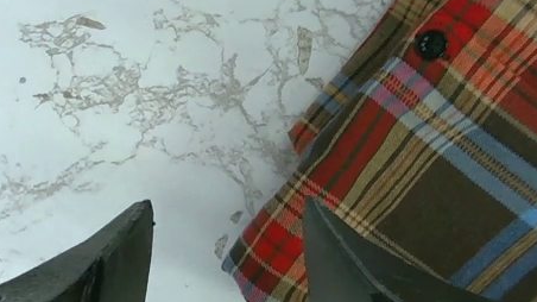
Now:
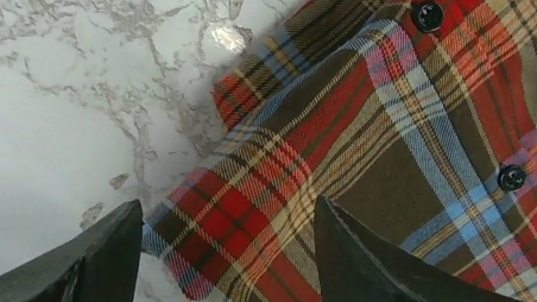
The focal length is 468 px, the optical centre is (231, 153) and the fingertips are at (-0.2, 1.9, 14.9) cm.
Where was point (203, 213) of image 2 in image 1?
[255, 241]
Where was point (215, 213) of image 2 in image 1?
[262, 240]
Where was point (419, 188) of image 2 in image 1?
[480, 199]
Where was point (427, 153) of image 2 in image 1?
[476, 166]
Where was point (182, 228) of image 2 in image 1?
[243, 253]
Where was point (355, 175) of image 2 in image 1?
[397, 196]
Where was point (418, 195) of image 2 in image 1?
[481, 206]
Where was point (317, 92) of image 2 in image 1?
[334, 134]
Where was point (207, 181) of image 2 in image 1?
[260, 216]
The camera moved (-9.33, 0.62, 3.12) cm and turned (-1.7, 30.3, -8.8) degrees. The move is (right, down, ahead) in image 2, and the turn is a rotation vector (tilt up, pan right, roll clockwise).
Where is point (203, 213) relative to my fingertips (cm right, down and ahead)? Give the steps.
Match in image 1: (255, 241)
Lens distortion: small
Corrected for the turn = (255, 241) rotated by (1.7, -30.3, 8.8) degrees = (-25, 219)
Shift in x = -25 - 203 = -228 px
Pixels from centre = -25 - 231 = -256 px
Depth = (focal length * move right - pixels from centre * move ahead) / shift = (468 * (-9.33) - (-256) * 3.12) / (-228) = (-4366.44 - (-798.72)) / (-228) = -3567.72 / (-228) = 15.6 cm
Right of the camera = (x - centre x) * depth / focal length = (203 - 231) * 15.6 / 468 = -0.9 cm
Down from the camera = (y - centre y) * depth / focal length = (213 - 153) * 15.6 / 468 = 2.0 cm
Offset = (right, down, depth) - fingertips = (-0.9, 2.0, 15.6) - (-0.2, 1.9, 14.9) = (-0.7, 0.1, 0.7) cm
Between the fingers? yes
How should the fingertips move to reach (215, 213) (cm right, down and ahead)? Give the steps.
Match in image 1: (262, 240)
Lens distortion: small
Corrected for the turn = (262, 240) rotated by (1.7, -30.3, 8.8) degrees = (-16, 218)
Shift in x = -16 - 215 = -231 px
Pixels from centre = -16 - 231 = -247 px
Depth = (focal length * move right - pixels from centre * move ahead) / shift = (468 * (-9.33) - (-247) * 3.12) / (-231) = (-4366.44 - (-770.64)) / (-231) = -3595.8 / (-231) = 15.6 cm
Right of the camera = (x - centre x) * depth / focal length = (215 - 231) * 15.6 / 468 = -0.5 cm
Down from the camera = (y - centre y) * depth / focal length = (213 - 153) * 15.6 / 468 = 2.0 cm
Offset = (right, down, depth) - fingertips = (-0.5, 2.0, 15.6) - (-0.2, 1.9, 14.9) = (-0.3, 0.1, 0.7) cm
Between the fingers? yes
